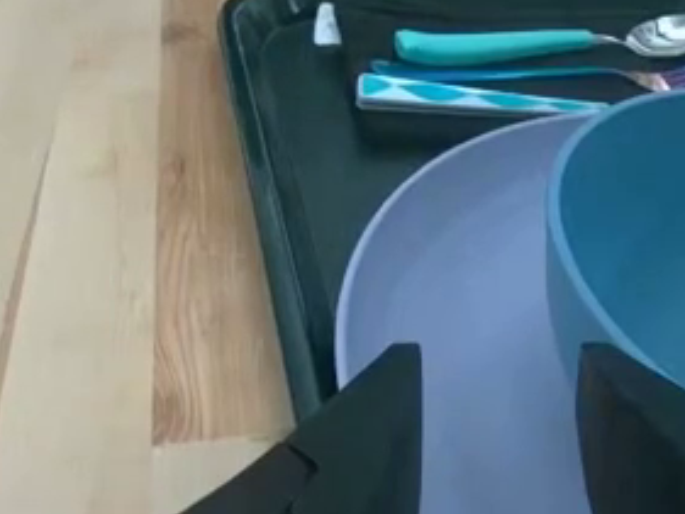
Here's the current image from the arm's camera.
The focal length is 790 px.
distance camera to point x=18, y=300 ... 28.2 centimeters
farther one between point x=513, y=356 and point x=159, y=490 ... Point x=513, y=356
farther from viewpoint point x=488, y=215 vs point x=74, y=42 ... Point x=74, y=42
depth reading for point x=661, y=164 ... 27.2 centimeters
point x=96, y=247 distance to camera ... 30.4 centimeters
